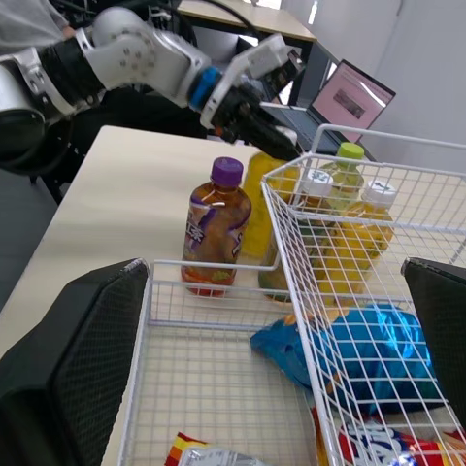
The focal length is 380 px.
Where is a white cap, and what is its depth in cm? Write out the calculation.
Position in the image: (380, 193)
Edges: (365, 188), (394, 197)
Apparent size = sqrt((394 - 365)^2 + (197 - 188)^2) = 30 px
True size: about 2.9 cm
Distance from the camera = focal length * true size / apparent size = 380 * 2.9 / 30 = 36.7 cm
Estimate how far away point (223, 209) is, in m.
0.357
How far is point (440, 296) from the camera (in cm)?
8.5
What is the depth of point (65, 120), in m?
0.392
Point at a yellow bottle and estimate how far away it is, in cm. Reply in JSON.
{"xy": [261, 164], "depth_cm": 40.8}
